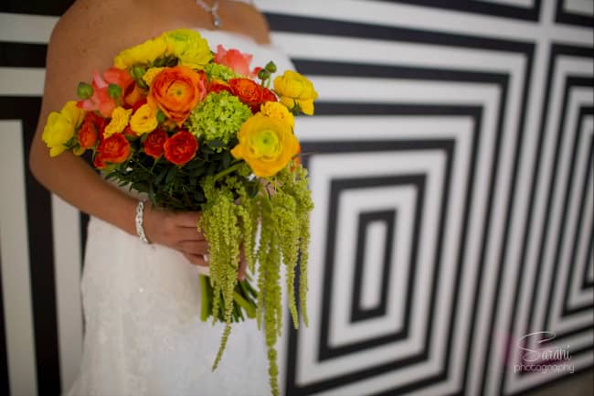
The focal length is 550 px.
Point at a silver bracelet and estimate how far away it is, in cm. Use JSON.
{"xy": [140, 222], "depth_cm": 79.0}
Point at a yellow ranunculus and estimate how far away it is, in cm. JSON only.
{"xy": [266, 144], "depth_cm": 60.5}
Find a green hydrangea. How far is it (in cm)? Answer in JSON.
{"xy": [217, 117], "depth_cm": 64.7}
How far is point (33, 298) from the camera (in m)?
1.102
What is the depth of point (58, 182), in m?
0.833
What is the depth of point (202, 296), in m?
0.829
